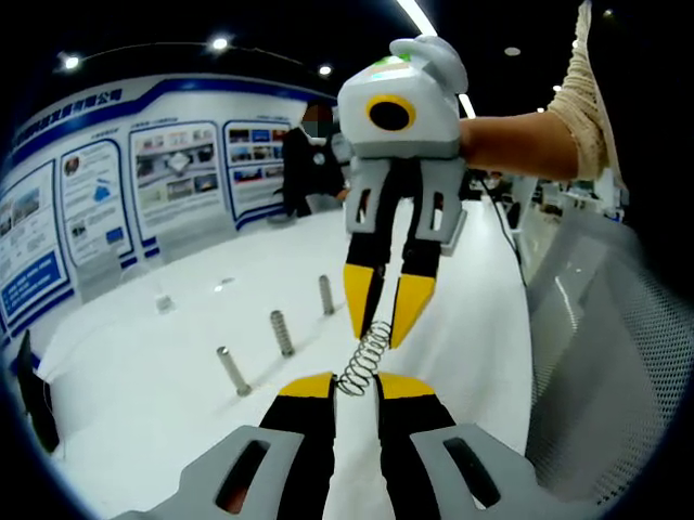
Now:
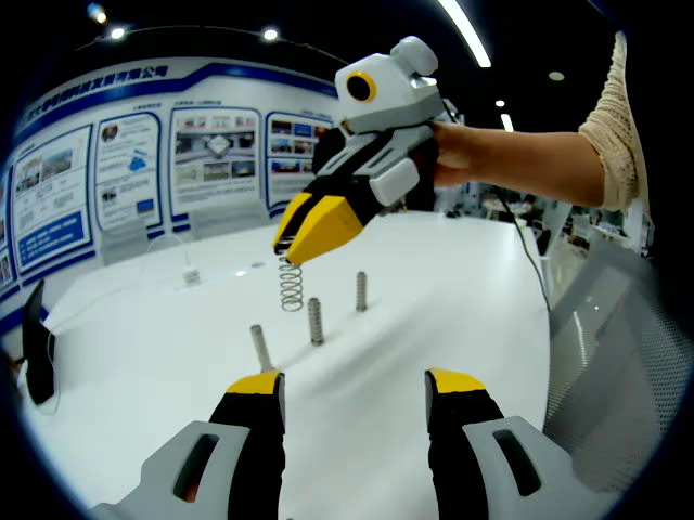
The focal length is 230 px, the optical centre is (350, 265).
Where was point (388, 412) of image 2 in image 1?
[364, 416]
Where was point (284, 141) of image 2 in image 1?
[243, 149]
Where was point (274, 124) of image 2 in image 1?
[232, 133]
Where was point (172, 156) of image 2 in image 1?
[135, 180]
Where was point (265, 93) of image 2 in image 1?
[219, 103]
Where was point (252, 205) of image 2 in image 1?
[217, 218]
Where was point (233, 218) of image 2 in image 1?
[200, 235]
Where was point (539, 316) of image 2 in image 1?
[516, 294]
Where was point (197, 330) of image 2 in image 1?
[176, 357]
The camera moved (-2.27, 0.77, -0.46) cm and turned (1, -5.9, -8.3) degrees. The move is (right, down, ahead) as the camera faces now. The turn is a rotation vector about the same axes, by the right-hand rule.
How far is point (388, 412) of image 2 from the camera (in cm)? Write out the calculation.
In image 1: (364, 416)
Lens distortion: too large to triangulate
Estimated depth ≈ 16.6 cm
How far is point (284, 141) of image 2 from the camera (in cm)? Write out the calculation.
In image 1: (243, 149)
Lens distortion: too large to triangulate
Estimated depth ≈ 216.8 cm
